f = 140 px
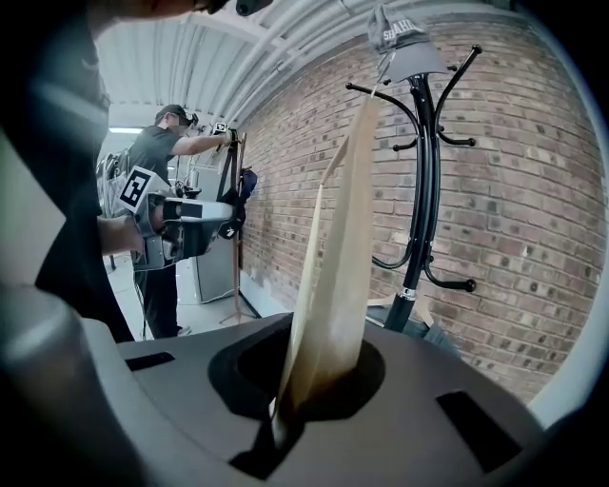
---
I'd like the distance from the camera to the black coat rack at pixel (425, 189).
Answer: 9.8 inches
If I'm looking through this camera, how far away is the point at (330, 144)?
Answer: 29.3 inches
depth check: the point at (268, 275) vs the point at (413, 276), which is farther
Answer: the point at (268, 275)
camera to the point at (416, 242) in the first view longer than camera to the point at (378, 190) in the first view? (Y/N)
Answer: N
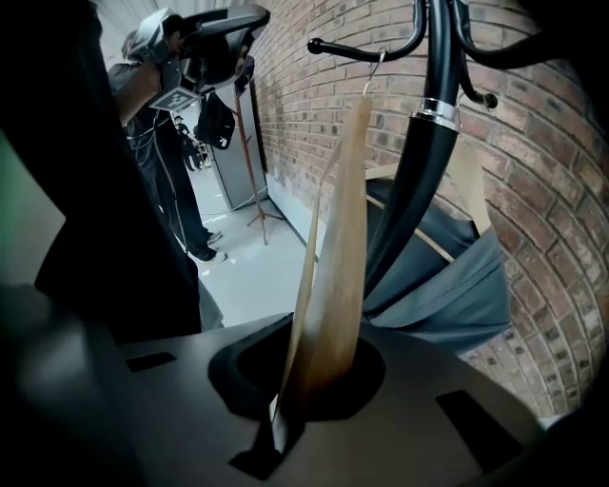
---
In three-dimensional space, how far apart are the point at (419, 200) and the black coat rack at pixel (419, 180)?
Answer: 0.9 inches
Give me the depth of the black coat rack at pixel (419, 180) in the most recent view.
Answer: 4.7 inches
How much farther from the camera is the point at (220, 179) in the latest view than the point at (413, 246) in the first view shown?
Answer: 44.5 inches
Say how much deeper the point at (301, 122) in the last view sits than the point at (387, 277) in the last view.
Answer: 17.0 inches
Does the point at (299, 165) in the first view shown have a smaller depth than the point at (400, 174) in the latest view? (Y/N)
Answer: N
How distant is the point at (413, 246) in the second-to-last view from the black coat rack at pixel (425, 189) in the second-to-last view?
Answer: 5.1 inches
